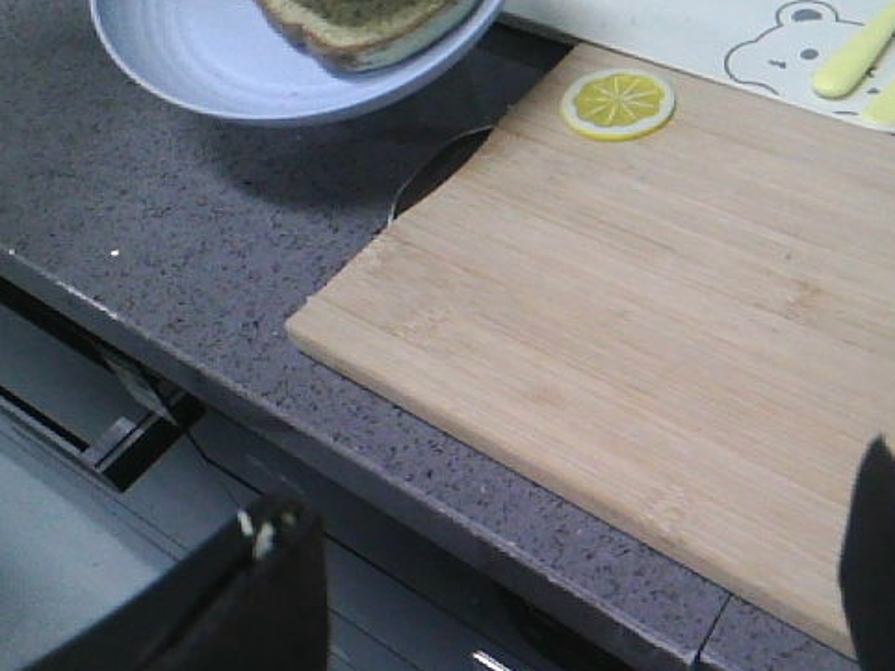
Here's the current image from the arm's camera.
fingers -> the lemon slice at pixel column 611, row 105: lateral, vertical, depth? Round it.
Right: 1 inch, then up: 0 inches, then forward: 15 inches.

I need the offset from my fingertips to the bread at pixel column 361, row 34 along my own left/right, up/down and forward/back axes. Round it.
Left: 4 inches, then up: 1 inch, then forward: 14 inches.

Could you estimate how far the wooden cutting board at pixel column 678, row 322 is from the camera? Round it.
15 inches.

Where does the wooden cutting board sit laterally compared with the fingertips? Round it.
Right: 2 inches.

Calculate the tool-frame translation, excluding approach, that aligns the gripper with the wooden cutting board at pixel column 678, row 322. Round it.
In gripper coordinates, pointing the fingers straight at the wooden cutting board at pixel column 678, row 322 calls for a shift of 2 inches to the right and 3 inches down.

